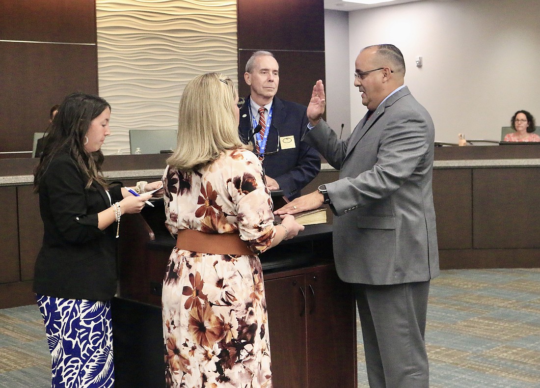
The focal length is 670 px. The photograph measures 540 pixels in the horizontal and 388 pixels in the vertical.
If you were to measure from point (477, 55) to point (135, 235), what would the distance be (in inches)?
391

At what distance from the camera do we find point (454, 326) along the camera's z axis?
4.67 metres

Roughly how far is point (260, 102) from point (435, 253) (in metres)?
1.23

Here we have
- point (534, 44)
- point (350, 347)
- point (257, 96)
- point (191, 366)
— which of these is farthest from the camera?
point (534, 44)

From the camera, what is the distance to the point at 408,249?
250 cm

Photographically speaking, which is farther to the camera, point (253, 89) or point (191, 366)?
point (253, 89)

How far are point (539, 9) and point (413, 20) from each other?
2.34 m

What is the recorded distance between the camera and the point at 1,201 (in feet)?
17.7

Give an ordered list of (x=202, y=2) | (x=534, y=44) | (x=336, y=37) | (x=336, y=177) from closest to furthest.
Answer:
(x=336, y=177) → (x=202, y=2) → (x=534, y=44) → (x=336, y=37)

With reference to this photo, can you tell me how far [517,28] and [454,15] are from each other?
3.91 ft

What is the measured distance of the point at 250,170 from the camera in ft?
6.64

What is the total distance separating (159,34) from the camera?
28.6 feet

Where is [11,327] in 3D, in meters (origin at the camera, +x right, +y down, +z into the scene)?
(-1.88, 0.97, 4.86)

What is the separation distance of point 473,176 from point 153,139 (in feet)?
10.5

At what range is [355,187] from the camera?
7.79 feet

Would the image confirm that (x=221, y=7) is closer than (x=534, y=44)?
Yes

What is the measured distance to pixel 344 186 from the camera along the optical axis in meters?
2.38

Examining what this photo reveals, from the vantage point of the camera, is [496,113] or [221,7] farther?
[496,113]

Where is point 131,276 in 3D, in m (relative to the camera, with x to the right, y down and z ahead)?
(-0.55, 0.33, 2.64)

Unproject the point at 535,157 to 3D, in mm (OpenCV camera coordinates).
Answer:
(2622, -361, 6586)

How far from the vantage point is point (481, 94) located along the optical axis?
1131 centimetres

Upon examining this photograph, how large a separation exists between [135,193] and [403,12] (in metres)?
10.8

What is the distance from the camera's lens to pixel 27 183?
18.1 ft
